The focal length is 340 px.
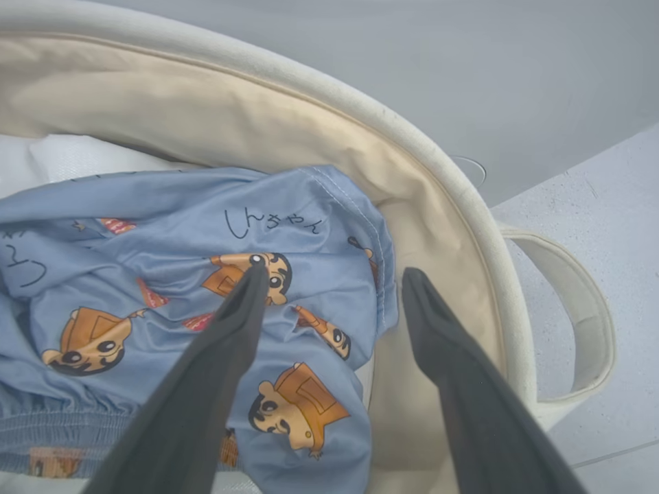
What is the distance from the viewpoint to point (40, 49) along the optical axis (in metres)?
0.128

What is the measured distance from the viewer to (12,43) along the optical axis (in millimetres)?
124

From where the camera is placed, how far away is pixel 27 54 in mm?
129

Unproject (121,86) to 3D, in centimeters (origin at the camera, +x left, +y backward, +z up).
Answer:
(8.9, -14.3, 6.9)

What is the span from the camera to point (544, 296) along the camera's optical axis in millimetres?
482

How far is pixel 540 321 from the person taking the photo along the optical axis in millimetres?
473

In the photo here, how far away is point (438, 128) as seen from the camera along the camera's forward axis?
0.216 m

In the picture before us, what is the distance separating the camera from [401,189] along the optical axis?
0.522ft

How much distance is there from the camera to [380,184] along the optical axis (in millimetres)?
158

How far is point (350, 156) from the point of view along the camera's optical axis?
152 millimetres
